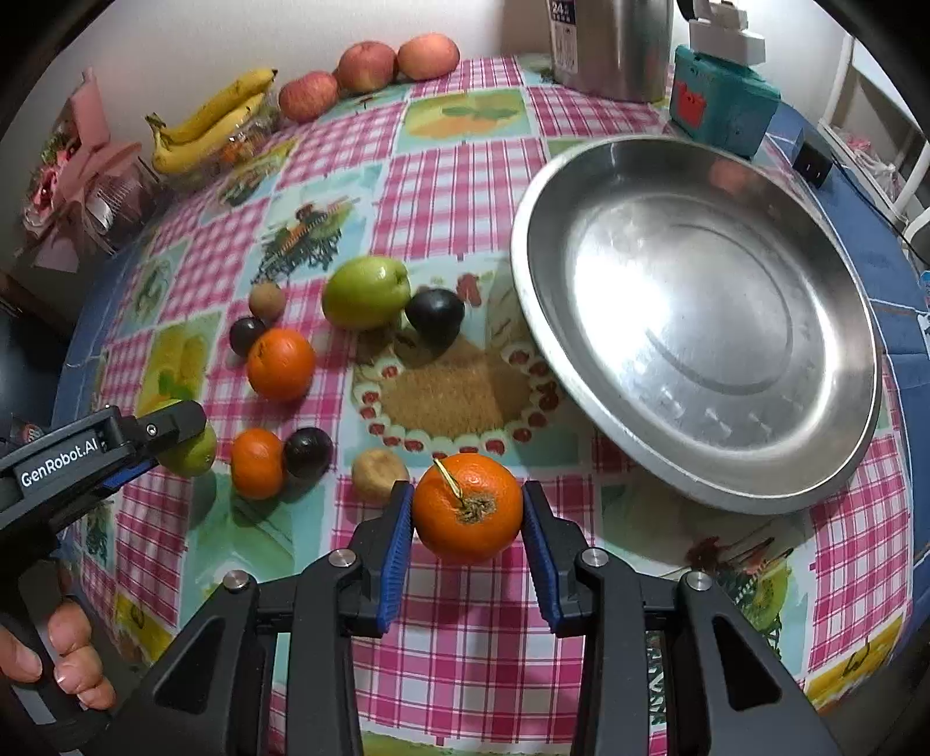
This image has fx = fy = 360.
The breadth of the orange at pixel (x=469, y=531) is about 3.4 centimeters.
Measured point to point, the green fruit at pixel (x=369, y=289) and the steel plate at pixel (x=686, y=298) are 16.4 centimeters apart.
